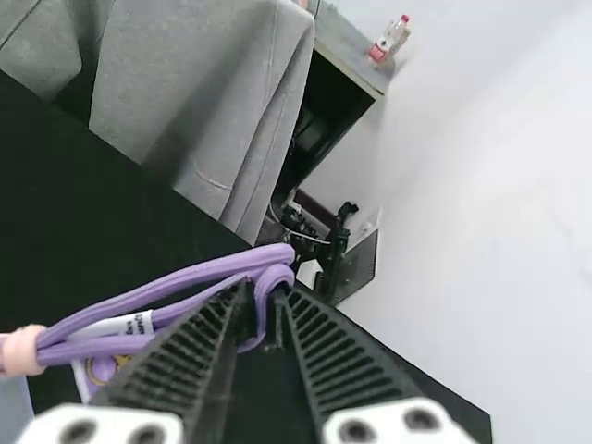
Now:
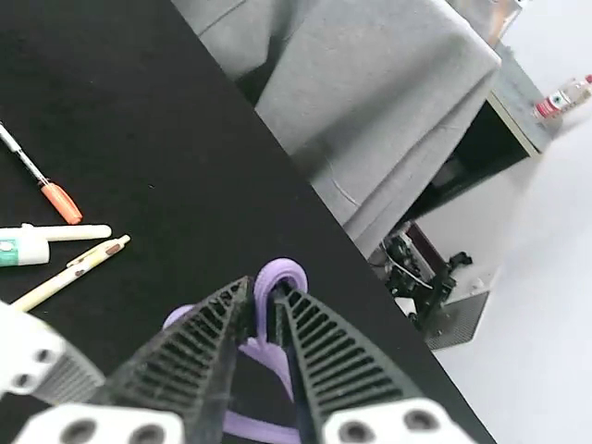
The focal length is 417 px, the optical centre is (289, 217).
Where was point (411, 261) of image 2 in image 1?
[305, 225]
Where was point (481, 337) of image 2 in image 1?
[381, 272]
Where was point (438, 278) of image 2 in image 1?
[334, 232]
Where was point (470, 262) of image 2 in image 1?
[356, 209]
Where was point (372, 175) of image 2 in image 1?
[233, 156]
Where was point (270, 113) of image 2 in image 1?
[106, 122]
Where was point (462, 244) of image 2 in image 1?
[345, 195]
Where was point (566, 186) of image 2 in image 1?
[412, 118]
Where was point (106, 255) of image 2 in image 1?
out of view
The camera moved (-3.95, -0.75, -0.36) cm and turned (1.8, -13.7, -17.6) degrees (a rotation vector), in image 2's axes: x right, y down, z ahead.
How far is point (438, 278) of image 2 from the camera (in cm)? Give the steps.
Match in image 1: (334, 232)
Lens distortion: small
Without the rotation = (334, 232) rotated by (-1.8, 13.7, 17.6) degrees = (429, 276)
Parallax in x = 429 - 438 = -9 px, too small to triangulate
Depth by eye ≈ 175.8 cm
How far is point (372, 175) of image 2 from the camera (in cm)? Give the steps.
Match in image 1: (233, 156)
Lens distortion: small
Without the rotation = (233, 156) rotated by (-1.8, 13.7, 17.6) degrees = (351, 170)
Parallax in x = 351 - 372 = -21 px
Pixels from centre = 351 - 289 = 62 px
Depth = (focal length · move right - pixels from centre · move ahead) / parallax = (417 · (-3.95) - 62 · (-0.36)) / (-21) = (-1647.15 - (-22.32)) / (-21) = -1624.83 / (-21) = 77.4 cm
